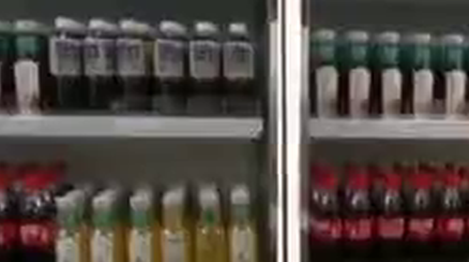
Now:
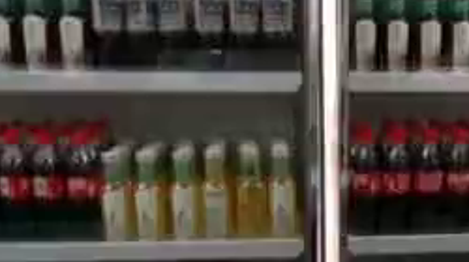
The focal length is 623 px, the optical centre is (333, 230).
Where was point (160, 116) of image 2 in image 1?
[117, 161]
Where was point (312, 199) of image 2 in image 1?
[273, 246]
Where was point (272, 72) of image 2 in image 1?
[232, 117]
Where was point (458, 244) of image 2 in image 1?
out of view
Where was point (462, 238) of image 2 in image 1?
out of view
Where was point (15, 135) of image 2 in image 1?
out of view
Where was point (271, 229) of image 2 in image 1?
out of view
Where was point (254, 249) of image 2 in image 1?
out of view
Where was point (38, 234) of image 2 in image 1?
out of view
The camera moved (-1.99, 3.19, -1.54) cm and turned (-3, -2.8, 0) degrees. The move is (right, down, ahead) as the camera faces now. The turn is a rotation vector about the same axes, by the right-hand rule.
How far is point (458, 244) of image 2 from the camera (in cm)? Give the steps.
Same point in image 1: out of view, so can't triangulate
Depth by eye ≈ 137.6 cm
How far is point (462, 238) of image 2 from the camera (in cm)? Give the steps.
Same point in image 1: out of view, so can't triangulate
Depth by eye ≈ 137.0 cm
